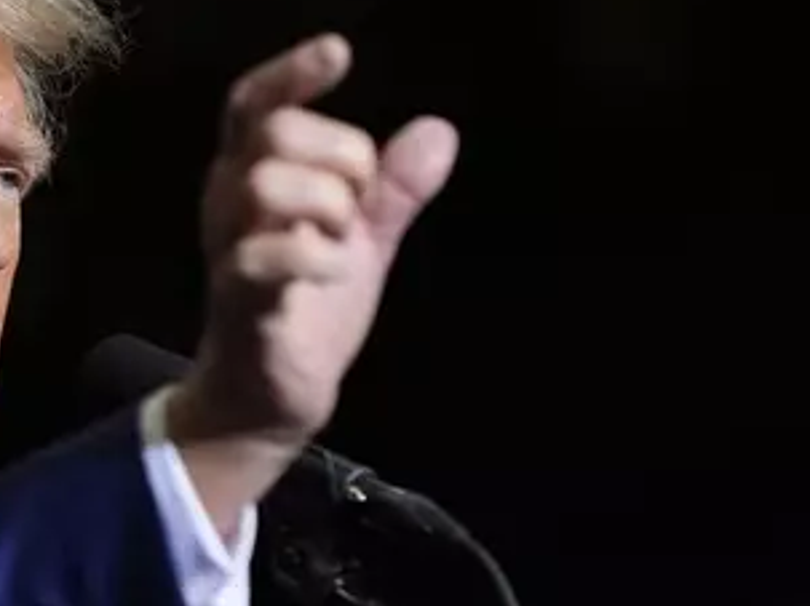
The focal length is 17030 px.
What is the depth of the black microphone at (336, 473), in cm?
687.8
